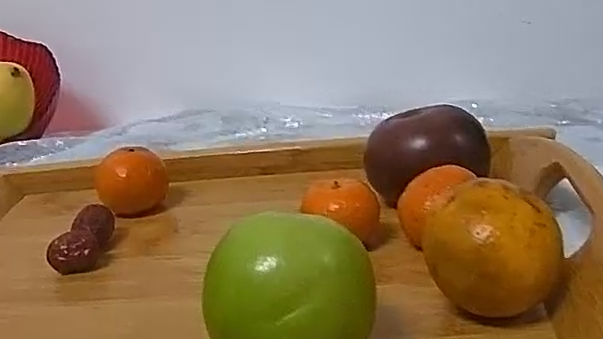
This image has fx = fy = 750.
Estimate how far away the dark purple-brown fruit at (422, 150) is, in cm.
38.7
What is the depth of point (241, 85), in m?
0.772
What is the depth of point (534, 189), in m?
0.365
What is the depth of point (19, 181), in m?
0.467
